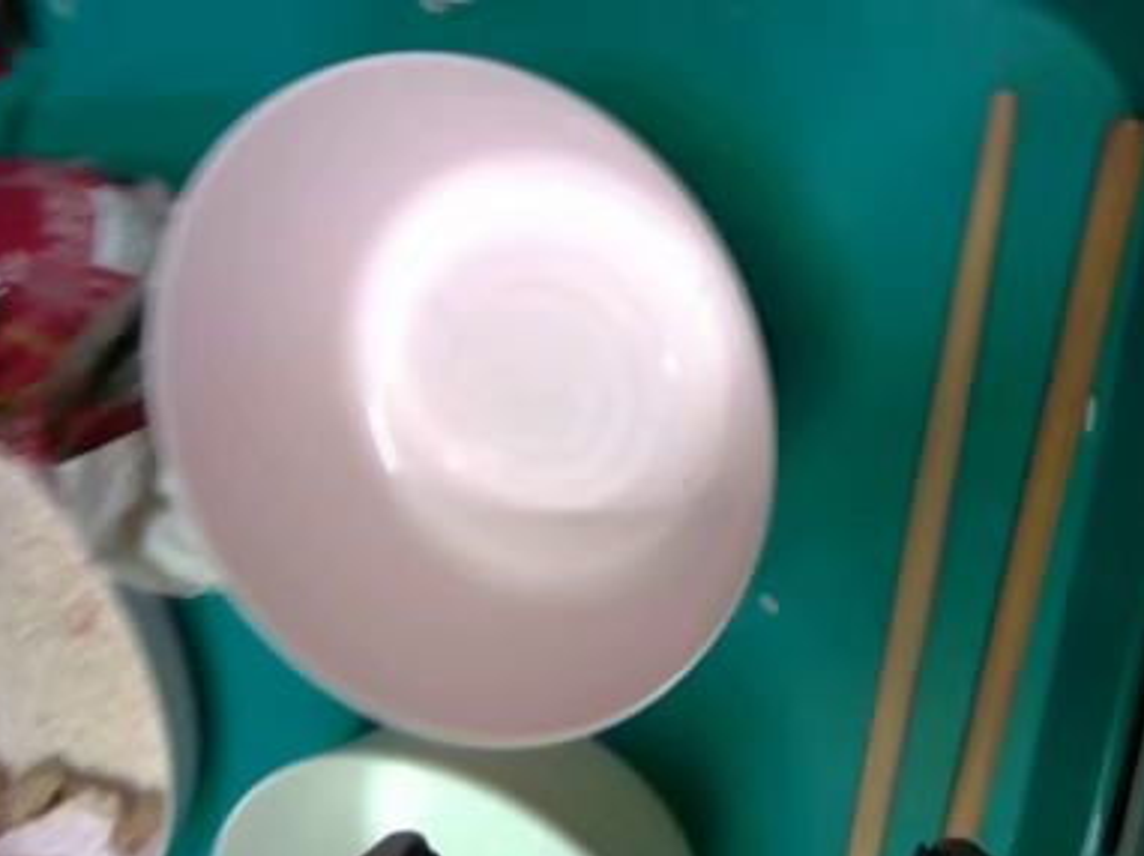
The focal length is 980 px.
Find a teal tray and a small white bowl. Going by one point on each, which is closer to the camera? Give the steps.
Teal tray: pixel (807, 103), depth ≈ 17.7 cm
Small white bowl: pixel (465, 408), depth ≈ 21.4 cm
Compare the depths: 17.7 < 21.4
Closer: teal tray
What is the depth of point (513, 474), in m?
0.22
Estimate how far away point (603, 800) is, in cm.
21.6
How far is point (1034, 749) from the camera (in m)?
0.20
